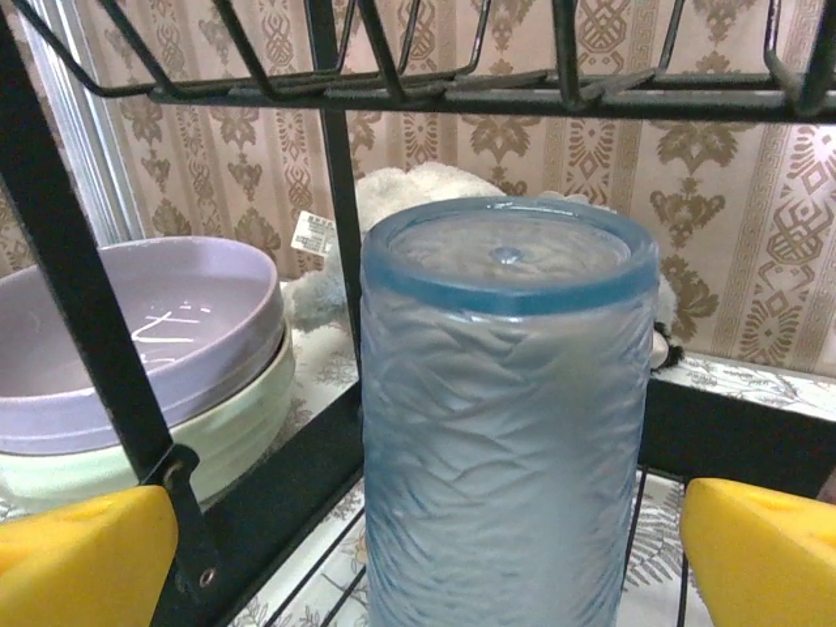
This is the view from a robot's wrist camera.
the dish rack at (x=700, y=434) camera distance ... 220 mm
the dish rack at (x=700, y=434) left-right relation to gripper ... Right
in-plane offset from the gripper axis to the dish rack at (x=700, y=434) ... 121 mm to the right, 69 mm down
